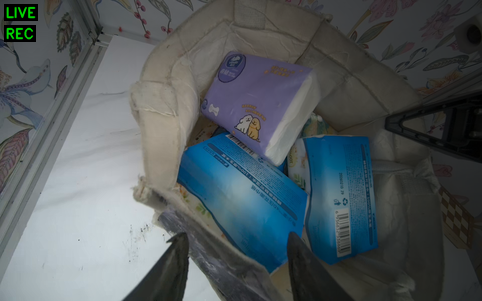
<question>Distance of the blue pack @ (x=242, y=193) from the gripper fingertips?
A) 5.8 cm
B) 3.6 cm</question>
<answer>A</answer>
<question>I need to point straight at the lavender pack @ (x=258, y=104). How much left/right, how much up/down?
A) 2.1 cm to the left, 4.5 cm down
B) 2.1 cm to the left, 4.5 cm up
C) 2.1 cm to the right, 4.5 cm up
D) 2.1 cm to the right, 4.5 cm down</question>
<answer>C</answer>
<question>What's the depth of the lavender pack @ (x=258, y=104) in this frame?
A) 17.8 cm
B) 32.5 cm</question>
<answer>A</answer>
